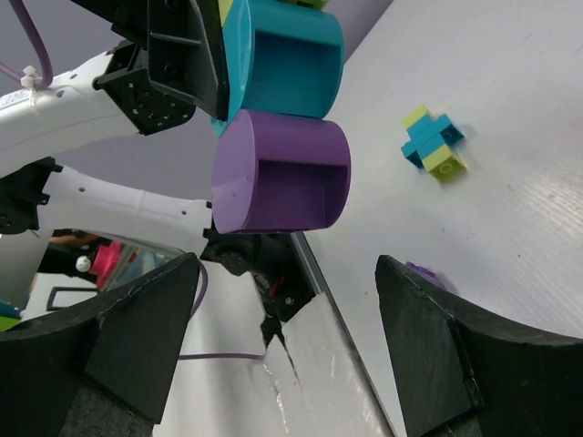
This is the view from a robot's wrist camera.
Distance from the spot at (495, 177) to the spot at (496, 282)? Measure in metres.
About 0.111 m
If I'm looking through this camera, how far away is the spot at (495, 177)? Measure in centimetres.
About 36.6 cm
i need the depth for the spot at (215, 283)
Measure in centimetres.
About 75.1 cm
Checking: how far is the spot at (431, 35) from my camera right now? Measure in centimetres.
About 52.0 cm
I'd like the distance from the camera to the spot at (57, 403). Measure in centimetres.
About 6.6 cm
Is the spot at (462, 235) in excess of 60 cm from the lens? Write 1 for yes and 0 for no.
0
